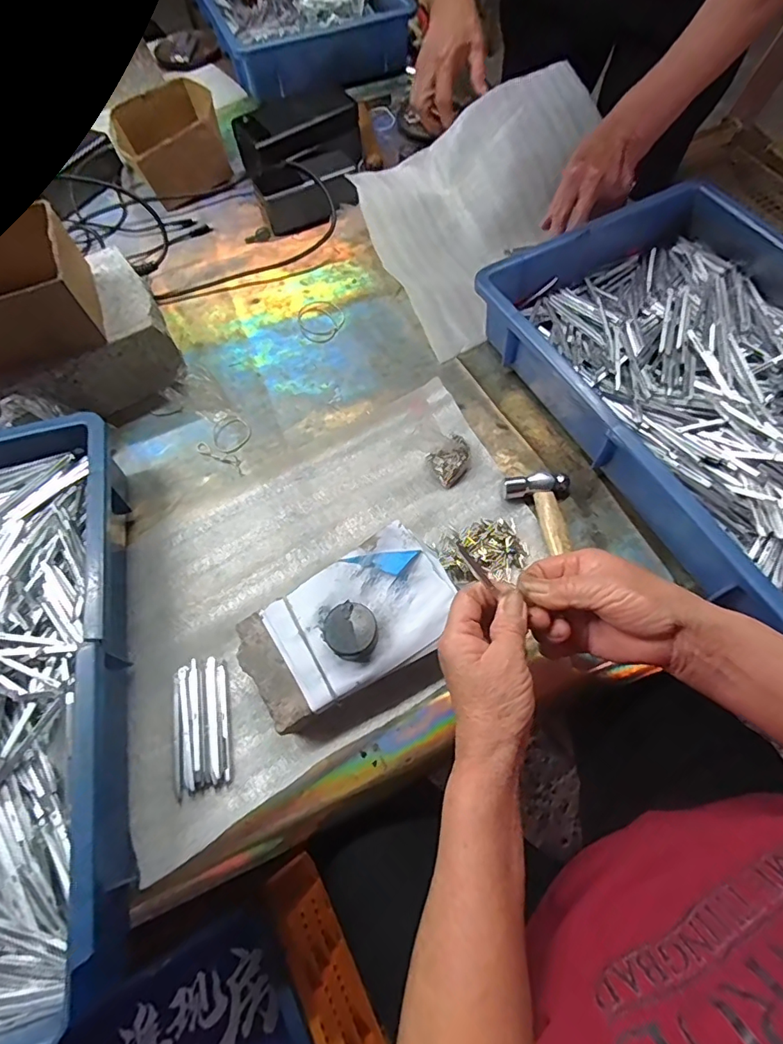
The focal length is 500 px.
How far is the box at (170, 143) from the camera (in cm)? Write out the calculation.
Endpoints: (147, 90), (198, 199)
Real span ≈ 16.4 cm
Apparent span = √((198 - 147)² + (199 - 90)²) = 120 px
Distance from the camera = focal length · real span / apparent span = 500 · 16.4 / 120 = 68.3 cm
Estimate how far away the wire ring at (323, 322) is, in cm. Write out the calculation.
Endpoints: (296, 320), (345, 320)
Real span ≈ 5.7 cm
Apparent span = 345 - 296 = 49 px
Distance from the camera = focal length · real span / apparent span = 500 · 5.7 / 49 = 58.2 cm
